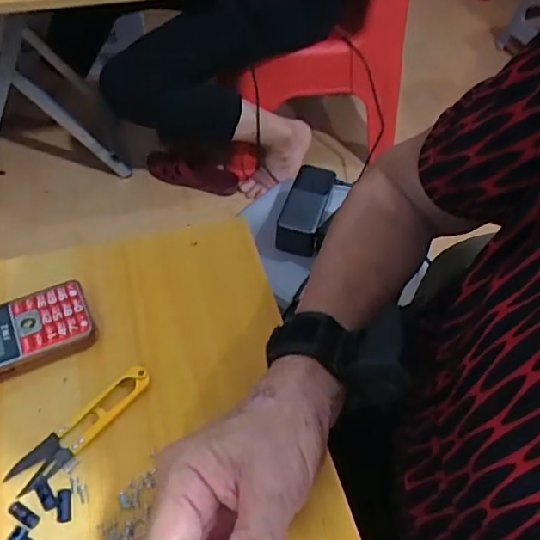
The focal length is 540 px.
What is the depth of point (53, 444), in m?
0.356
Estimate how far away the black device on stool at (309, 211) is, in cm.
76.0
